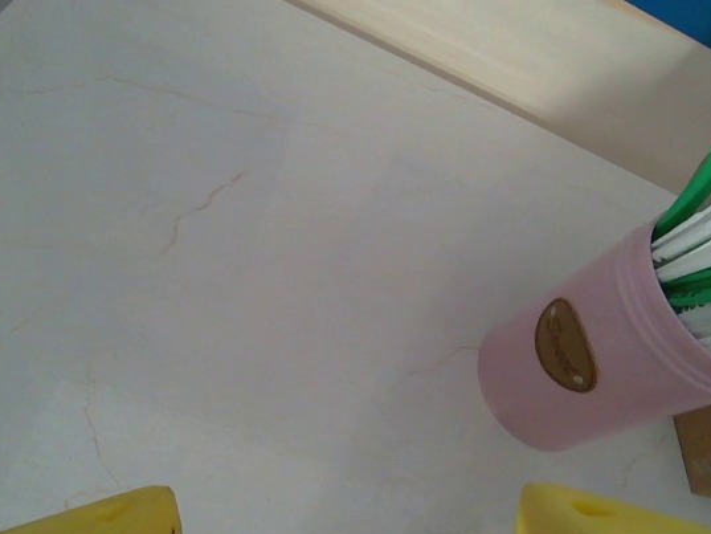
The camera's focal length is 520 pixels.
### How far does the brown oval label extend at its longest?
I'd guess 2.1 inches.

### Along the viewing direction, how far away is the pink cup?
Roughly 11.6 inches from the viewpoint.

